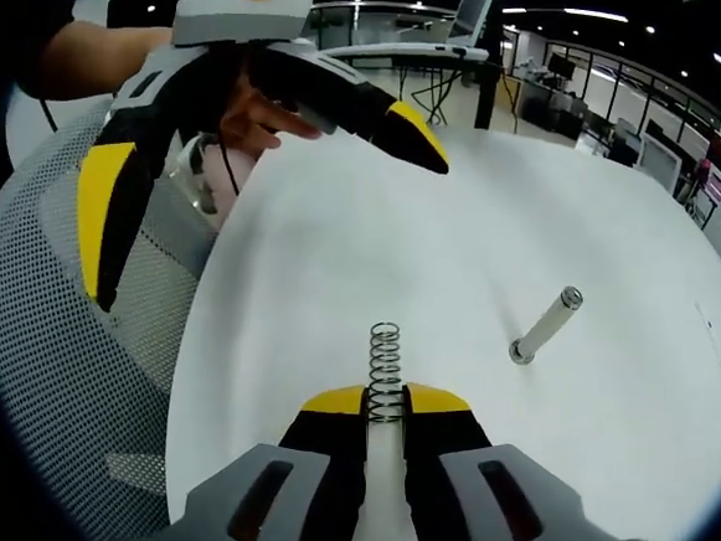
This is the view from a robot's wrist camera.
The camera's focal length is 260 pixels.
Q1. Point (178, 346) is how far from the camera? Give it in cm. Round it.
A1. about 15 centimeters

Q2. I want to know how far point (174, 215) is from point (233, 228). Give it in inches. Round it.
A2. about 2 inches

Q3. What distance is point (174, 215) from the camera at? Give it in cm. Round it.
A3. about 18 centimeters

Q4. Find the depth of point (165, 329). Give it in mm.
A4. about 148 millimeters

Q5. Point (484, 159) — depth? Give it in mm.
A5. about 313 millimeters

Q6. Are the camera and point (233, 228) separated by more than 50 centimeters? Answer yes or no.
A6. no

